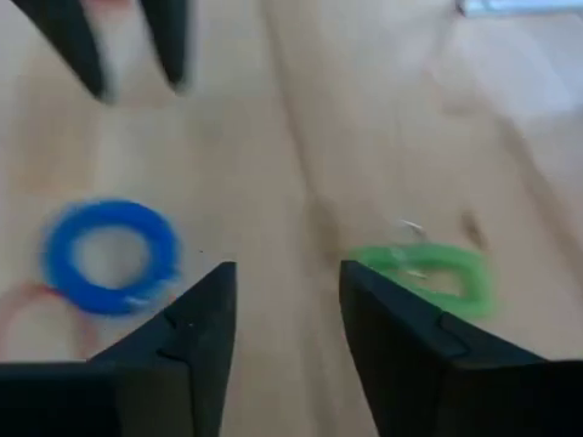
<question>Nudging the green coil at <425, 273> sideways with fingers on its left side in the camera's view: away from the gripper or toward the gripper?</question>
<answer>Away from the gripper</answer>
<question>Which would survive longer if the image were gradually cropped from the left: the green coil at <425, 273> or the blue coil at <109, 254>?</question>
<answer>The green coil</answer>
